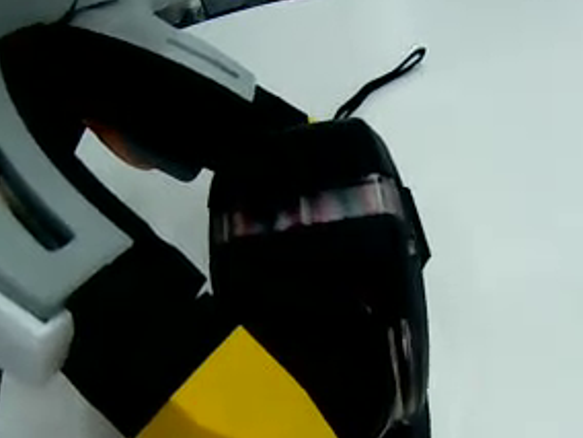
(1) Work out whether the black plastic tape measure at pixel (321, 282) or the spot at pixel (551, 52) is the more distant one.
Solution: the spot at pixel (551, 52)
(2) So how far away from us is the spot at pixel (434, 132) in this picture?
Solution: 22.3 cm
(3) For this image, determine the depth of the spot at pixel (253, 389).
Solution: 7.0 cm
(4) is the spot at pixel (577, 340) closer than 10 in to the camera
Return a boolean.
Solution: true
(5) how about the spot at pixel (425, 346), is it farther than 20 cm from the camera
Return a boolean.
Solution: false
